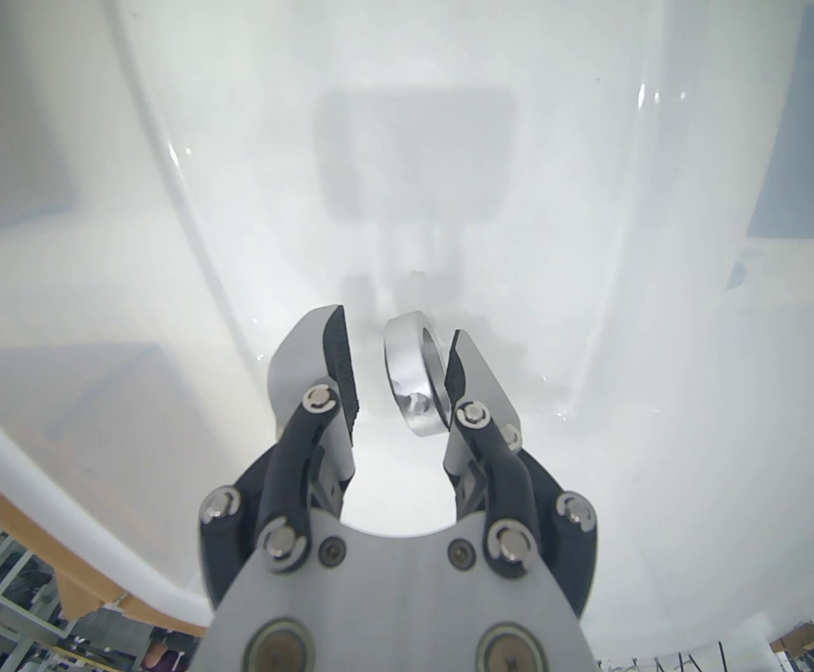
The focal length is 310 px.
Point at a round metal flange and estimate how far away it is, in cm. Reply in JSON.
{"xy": [414, 363], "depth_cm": 11.8}
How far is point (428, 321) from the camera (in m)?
0.141
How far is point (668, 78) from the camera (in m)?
0.087
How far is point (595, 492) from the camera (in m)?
0.199
